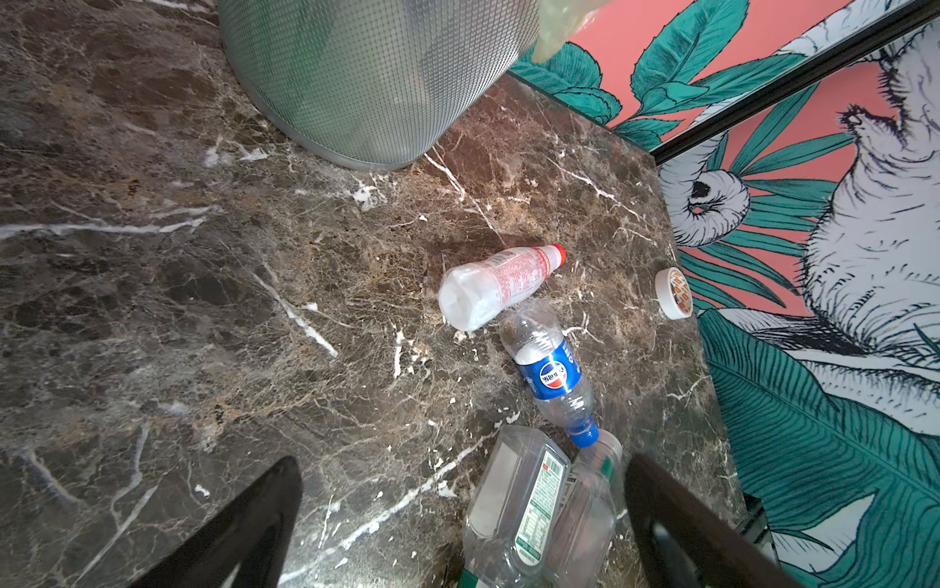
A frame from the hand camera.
> A curtain is lowered over the photo from its top edge. Which of the red-capped bottle at x=498, y=282 or the blue-labelled bottle at x=555, y=372 gets covered first?
The red-capped bottle
> After mirroring the image top-to-bottom, which would appear higher, the blue-labelled bottle at x=555, y=372 or the red-capped bottle at x=498, y=282?
The blue-labelled bottle
